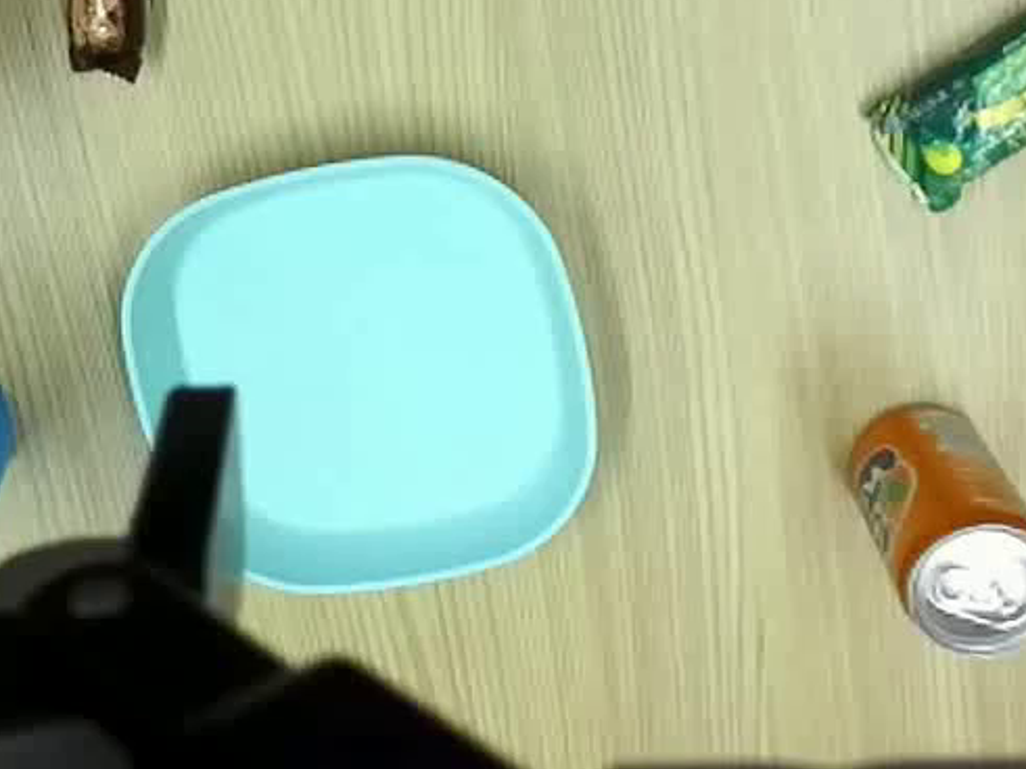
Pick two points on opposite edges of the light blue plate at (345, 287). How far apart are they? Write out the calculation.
Physical size ≈ 18.7 cm
Edge pixels: (317, 167), (401, 583)
Size in the image = sqrt((401 - 317)^2 + (583 - 167)^2) = 424 px
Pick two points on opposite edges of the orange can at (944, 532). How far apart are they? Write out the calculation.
Physical size ≈ 5.4 cm
Edge pixels: (886, 565), (1015, 493)
Size in the image = sqrt((1015 - 886)^2 + (565 - 493)^2) = 148 px
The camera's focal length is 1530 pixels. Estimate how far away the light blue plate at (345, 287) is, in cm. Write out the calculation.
Distance = focal length * physical size / size in the image = 1530 * 18.7 / 424 = 67.5 cm
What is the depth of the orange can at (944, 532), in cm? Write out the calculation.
Distance = focal length * physical size / size in the image = 1530 * 5.4 / 148 = 55.8 cm
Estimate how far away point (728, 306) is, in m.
0.629
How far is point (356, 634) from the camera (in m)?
0.697
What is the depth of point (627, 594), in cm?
67.7
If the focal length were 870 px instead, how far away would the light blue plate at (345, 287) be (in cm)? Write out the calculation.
Distance = focal length * physical size / size in the image = 870 * 18.7 / 424 = 38.4 cm
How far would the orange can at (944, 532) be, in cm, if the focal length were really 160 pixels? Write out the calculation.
Distance = focal length * physical size / size in the image = 160 * 5.4 / 148 = 5.8 cm
